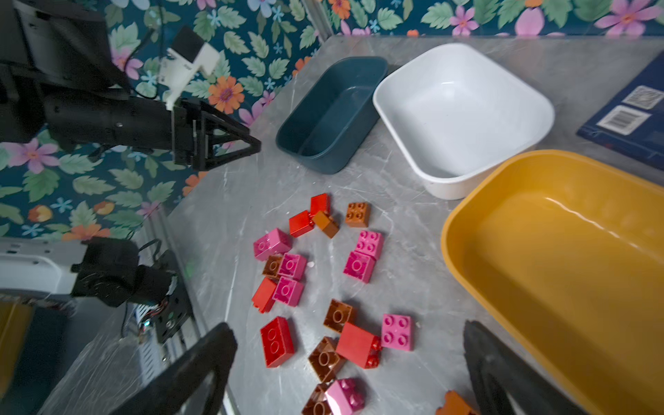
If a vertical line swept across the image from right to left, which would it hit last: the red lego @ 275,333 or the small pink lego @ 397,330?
the red lego
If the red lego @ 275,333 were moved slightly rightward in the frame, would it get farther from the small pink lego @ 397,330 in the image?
no
